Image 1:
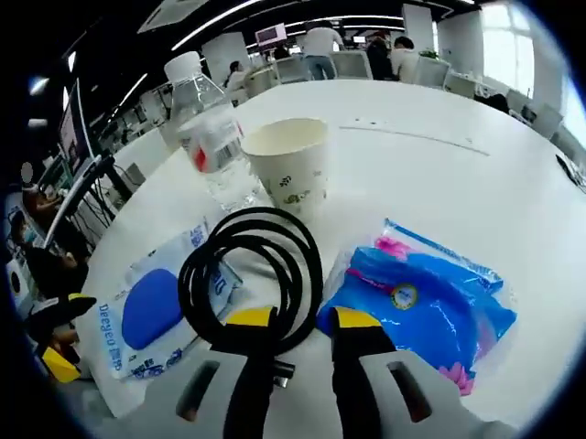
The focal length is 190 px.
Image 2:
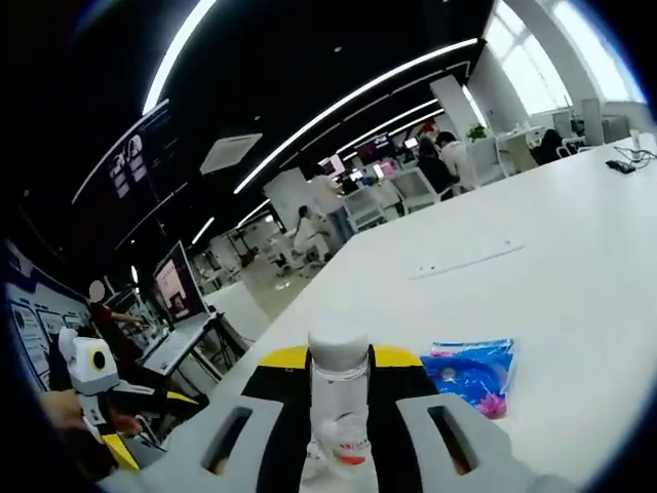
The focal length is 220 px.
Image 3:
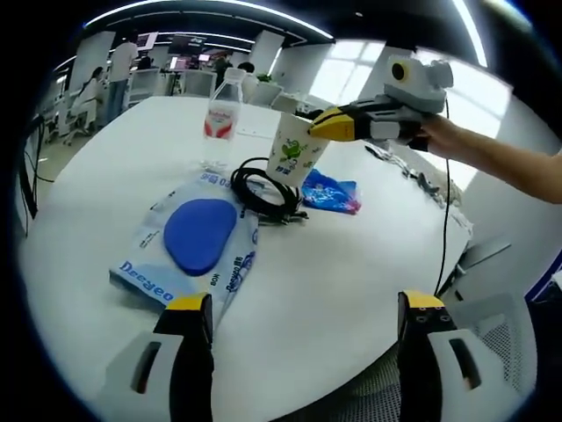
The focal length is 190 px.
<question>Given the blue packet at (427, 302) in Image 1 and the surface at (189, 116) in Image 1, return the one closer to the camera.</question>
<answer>the blue packet at (427, 302) in Image 1</answer>
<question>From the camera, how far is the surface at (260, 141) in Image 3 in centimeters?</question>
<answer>47.9 cm</answer>
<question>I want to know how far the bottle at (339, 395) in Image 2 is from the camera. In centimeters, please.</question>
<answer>28.0 cm</answer>
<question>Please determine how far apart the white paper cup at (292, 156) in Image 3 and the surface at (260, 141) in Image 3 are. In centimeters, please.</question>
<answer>31.7 cm</answer>
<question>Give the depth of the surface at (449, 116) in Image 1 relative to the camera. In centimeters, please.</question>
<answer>31.9 cm</answer>
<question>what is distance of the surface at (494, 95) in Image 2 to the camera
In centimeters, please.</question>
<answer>297.6 cm</answer>
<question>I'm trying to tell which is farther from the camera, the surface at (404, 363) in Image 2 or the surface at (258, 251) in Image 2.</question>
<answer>the surface at (258, 251) in Image 2</answer>
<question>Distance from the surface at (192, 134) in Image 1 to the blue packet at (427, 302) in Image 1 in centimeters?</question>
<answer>21.5 cm</answer>
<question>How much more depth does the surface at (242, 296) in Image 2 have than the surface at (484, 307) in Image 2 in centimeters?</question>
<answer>161.9 cm</answer>
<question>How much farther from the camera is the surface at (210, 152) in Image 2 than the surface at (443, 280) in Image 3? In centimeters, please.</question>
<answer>219.2 cm</answer>
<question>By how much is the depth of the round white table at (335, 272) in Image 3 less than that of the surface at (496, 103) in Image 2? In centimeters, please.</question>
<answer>287.5 cm</answer>
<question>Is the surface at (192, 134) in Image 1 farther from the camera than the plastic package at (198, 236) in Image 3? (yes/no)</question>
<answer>no</answer>
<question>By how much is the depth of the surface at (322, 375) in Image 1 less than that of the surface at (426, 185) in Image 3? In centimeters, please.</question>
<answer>90.9 cm</answer>
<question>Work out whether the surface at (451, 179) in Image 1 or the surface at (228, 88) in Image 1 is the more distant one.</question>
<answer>the surface at (228, 88) in Image 1</answer>
